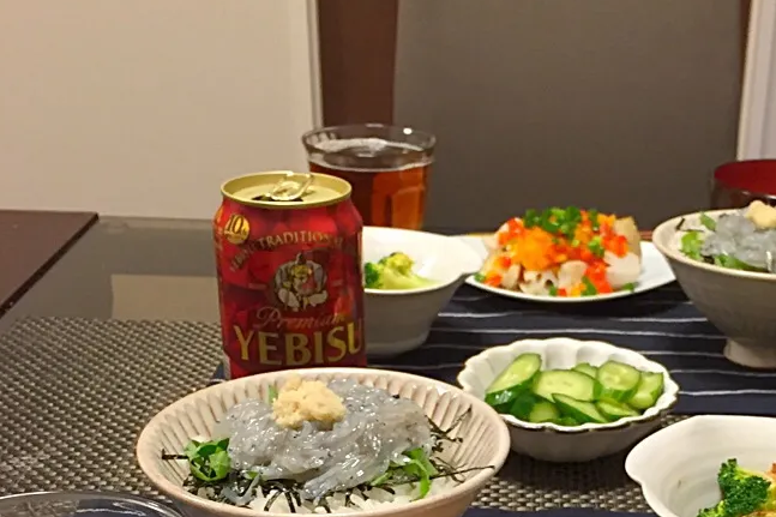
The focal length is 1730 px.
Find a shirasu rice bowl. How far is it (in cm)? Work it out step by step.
Pixel: (320, 451)
Edge pixels: (167, 456), (455, 444)
Apparent span = sqrt((455 - 167)**2 + (456 - 444)**2) = 288 px
Real span ~ 11.0 cm
Distance = focal length * real span / apparent span = 1730 * 11.0 / 288 = 66.1 cm
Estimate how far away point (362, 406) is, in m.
0.680
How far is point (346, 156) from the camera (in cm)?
96.6
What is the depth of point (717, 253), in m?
0.873
